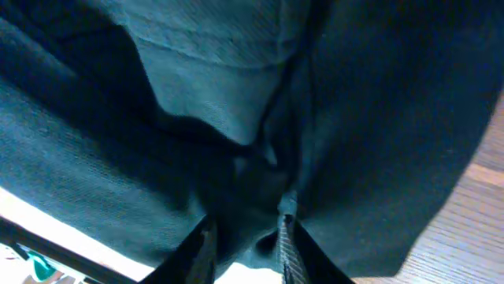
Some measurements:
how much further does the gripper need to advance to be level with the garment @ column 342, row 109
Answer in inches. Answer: 0.7 in
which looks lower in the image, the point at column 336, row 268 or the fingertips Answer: the point at column 336, row 268
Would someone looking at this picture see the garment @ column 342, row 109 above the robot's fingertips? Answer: yes
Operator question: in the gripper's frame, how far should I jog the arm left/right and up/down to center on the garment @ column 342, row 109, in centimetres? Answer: 3.4 cm right, then 4.3 cm up
